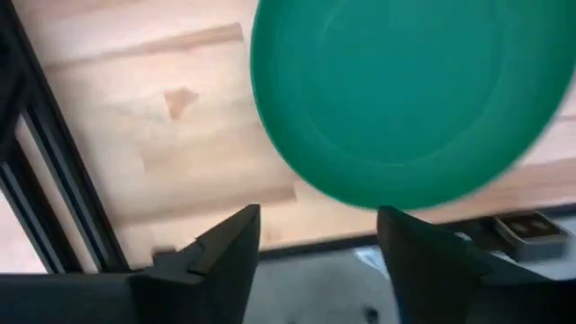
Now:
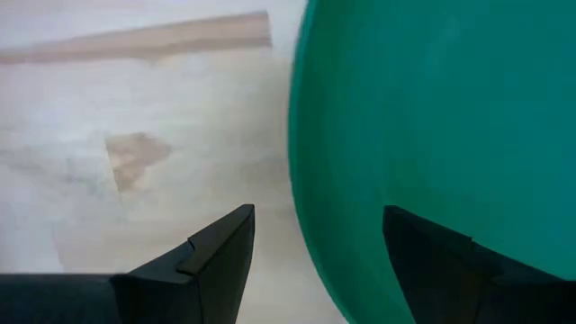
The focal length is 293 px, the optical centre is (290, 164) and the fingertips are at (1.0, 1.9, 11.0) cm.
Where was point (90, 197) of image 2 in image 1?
[157, 125]
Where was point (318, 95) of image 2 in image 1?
[264, 63]
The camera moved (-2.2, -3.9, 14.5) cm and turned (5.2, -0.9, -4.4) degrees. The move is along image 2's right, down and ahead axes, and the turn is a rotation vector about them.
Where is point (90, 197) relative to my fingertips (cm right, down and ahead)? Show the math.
Match in image 1: (157, 125)
Lens distortion: small
With the camera's turn undone = (157, 125) rotated by (-5.2, 0.9, 4.4) degrees = (166, 142)
Disparity in x = 166 − 90 = 76 px
Pixels from centre = 166 − 290 = -124 px
Depth = (focal length × move right − pixels from centre × move ahead) ÷ disparity = (293 × (-2.2) − (-124) × 14.5) ÷ 76 = (-644.6 − (-1798)) ÷ 76 = 1153.4 ÷ 76 = 15.2 cm
Right of the camera ≈ -10.5 cm
Down from the camera ≈ 1.7 cm
Offset = (right, down, depth) − fingertips = (-10.5, 1.7, 15.2) − (1.0, 1.9, 11.0) = (-11.5, -0.2, 4.2) cm
Between the fingers? no
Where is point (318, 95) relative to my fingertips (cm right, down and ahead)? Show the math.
Match in image 1: (264, 63)
Lens distortion: small
With the camera's turn undone = (264, 63) rotated by (-5.2, 0.9, 4.4) degrees = (276, 91)
Disparity in x = 276 − 318 = -42 px
Pixels from centre = 276 − 290 = -14 px
Depth = (focal length × move right − pixels from centre × move ahead) ÷ disparity = (293 × (-2.2) − (-14) × 14.5) ÷ (-42) = (-644.6 − (-203)) ÷ (-42) = -441.6 ÷ (-42) = 10.5 cm
Right of the camera = (x − centre x) × depth ÷ focal length = (318 − 290) × 10.5 ÷ 293 = 1.0 cm
Down from the camera = (y − centre y) × depth ÷ focal length = (95 − 164) × 10.5 ÷ 293 = -2.5 cm
Offset = (right, down, depth) − fingertips = (1.0, -2.5, 10.5) − (1.0, 1.9, 11.0) = (0.0, -4.4, -0.5) cm
Between the fingers? no
